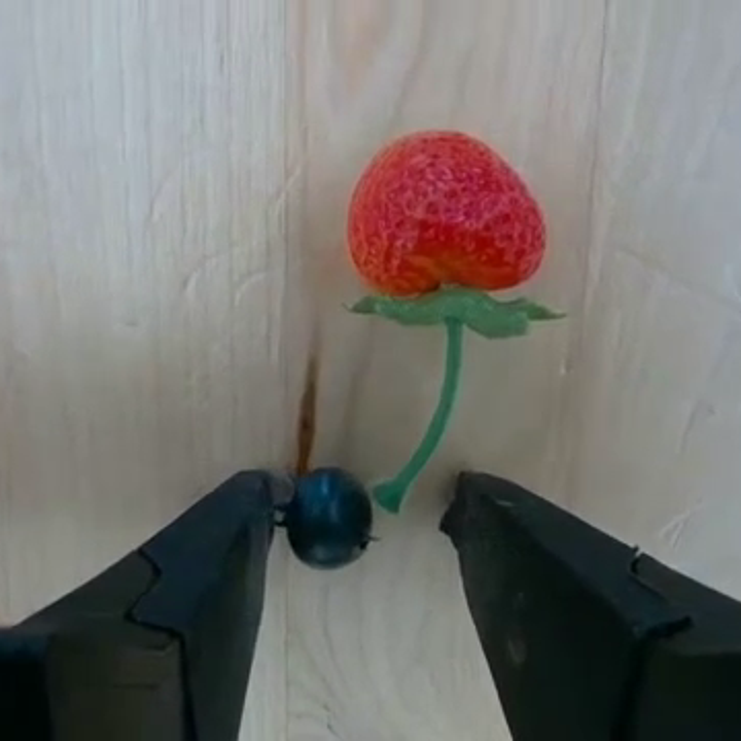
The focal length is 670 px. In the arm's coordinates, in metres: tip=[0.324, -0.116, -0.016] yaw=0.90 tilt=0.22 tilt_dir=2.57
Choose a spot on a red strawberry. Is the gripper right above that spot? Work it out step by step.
Red strawberry: at (445, 225)
Spot straight below the gripper: (345, 492)
Error right in the image ≈ 0.010 m
Error up in the image ≈ 0.041 m
Image right, in the arm's axes = (cos(yaw), sin(yaw)) = (cos(0.90), sin(0.90)) = (0.622, 0.783)
Image up, in the arm's axes = (-sin(yaw), cos(yaw)) = (-0.783, 0.622)
Move = error right × image right + error up × image up = 0.010 × (0.622, 0.783) + 0.041 × (-0.783, 0.622) = (-0.026, 0.033) m
Target = tip + move = (0.324, -0.116) + (-0.026, 0.033) = (0.298, -0.083) m
Distance to move = √((-0.026)² + 0.033²) = 0.042 m
Lined up (within 0.02 m)? 0.042 ≥ 0.02, so no
